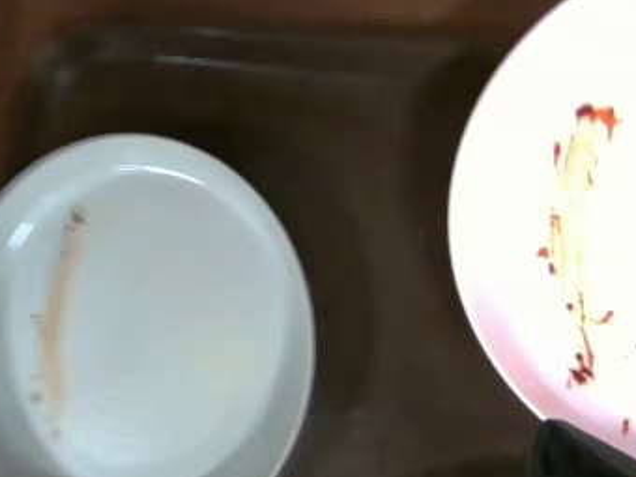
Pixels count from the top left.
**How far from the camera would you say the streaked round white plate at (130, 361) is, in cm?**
28.2 cm

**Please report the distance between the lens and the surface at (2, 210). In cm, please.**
28.5 cm

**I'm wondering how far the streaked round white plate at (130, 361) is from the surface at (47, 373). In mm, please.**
47 mm

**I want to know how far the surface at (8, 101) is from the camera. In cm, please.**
32.1 cm

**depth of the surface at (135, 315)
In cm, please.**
28.4 cm

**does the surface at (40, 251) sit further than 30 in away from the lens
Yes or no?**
no

